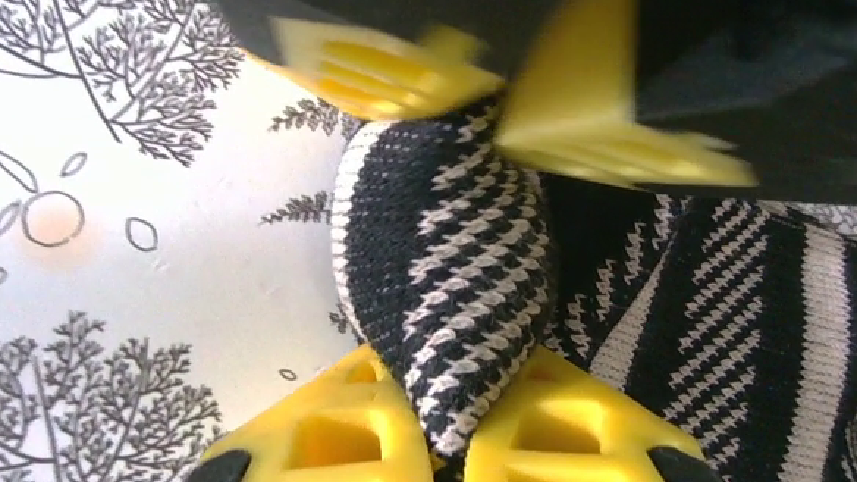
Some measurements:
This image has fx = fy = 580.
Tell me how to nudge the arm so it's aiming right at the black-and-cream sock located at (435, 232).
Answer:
0.002 metres to the left, 0.031 metres up
